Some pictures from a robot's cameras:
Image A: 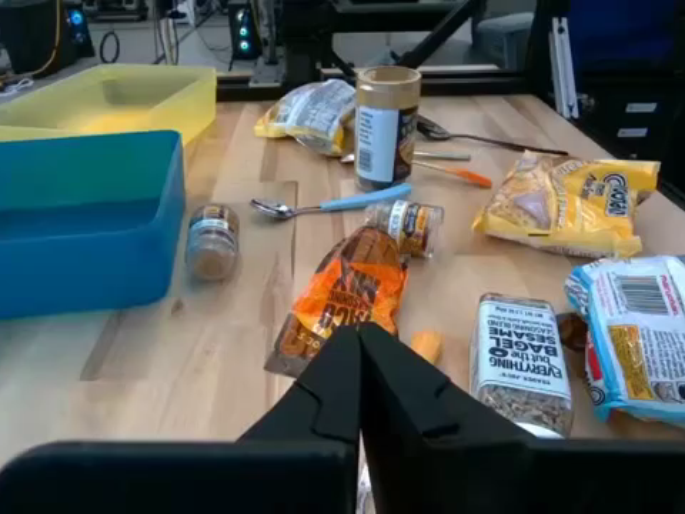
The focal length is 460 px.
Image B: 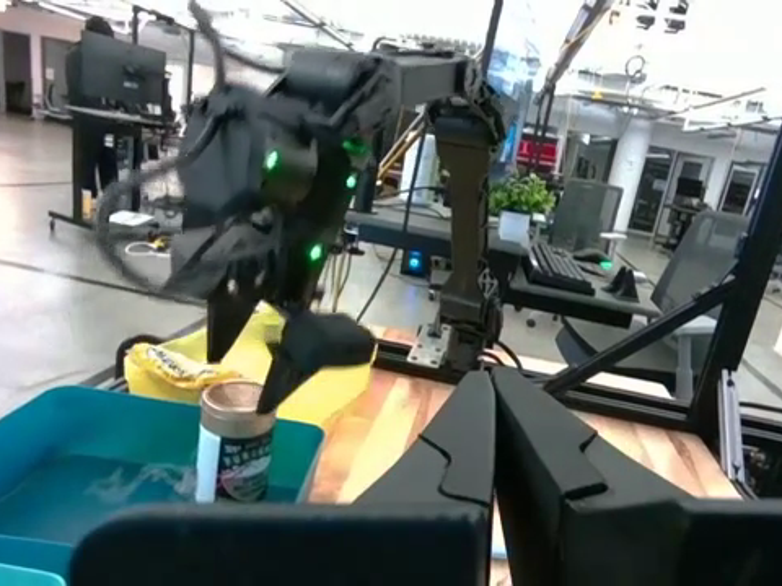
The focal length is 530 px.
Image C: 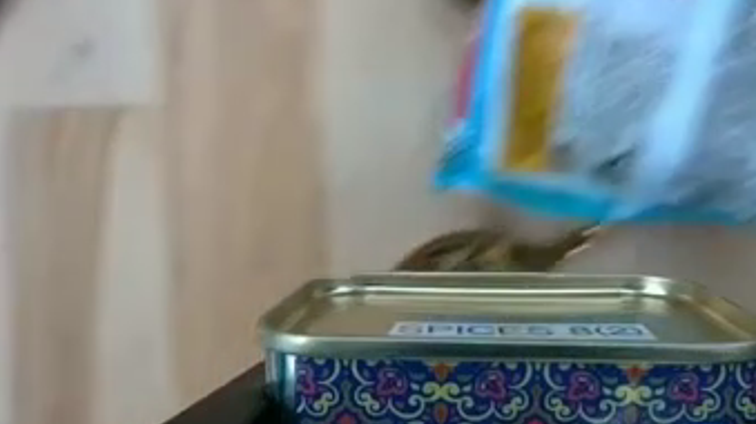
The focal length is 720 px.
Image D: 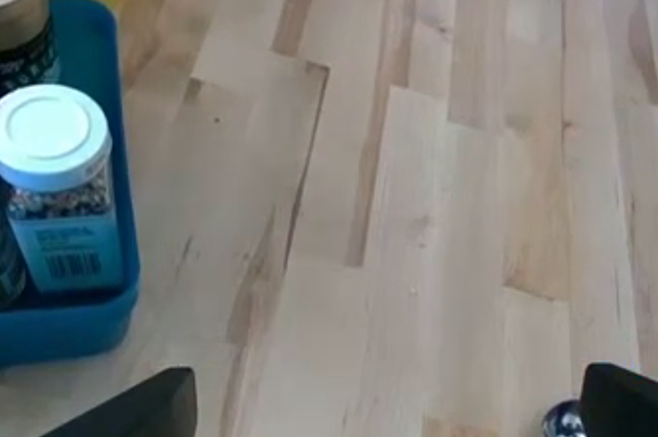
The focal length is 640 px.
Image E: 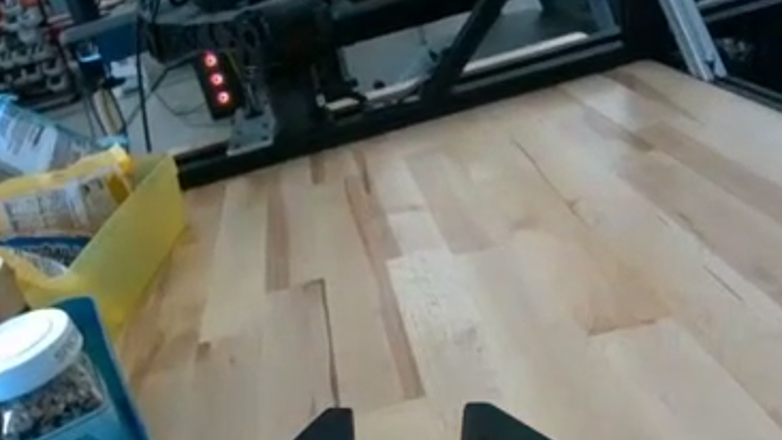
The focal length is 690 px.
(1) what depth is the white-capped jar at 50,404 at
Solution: 26.3 centimetres.
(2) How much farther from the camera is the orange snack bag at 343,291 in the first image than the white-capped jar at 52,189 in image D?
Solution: 7.0 centimetres.
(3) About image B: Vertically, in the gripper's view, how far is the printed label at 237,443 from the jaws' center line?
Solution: Down: 19.2 centimetres.
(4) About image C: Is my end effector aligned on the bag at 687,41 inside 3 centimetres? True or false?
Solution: False.
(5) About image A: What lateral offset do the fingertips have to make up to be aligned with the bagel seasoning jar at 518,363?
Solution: Right: 9.4 centimetres.
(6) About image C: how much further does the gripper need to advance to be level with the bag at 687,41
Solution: 7.0 centimetres.
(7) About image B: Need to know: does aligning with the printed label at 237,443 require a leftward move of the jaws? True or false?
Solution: True.
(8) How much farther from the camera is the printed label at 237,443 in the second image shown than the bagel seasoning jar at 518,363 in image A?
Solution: 17.7 centimetres.
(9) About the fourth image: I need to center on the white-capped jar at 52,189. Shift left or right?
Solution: Left.
